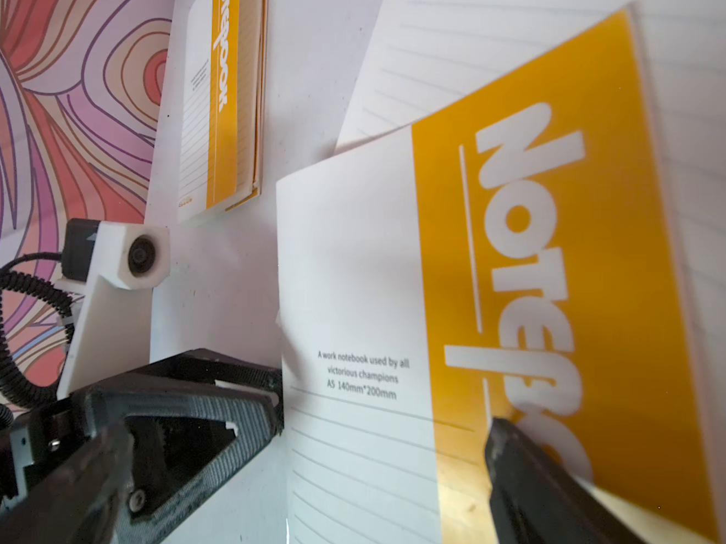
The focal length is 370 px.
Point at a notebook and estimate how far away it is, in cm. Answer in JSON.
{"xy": [481, 290], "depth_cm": 11.1}
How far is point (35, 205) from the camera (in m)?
0.571
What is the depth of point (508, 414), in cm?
10.1
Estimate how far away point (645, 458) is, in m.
0.078
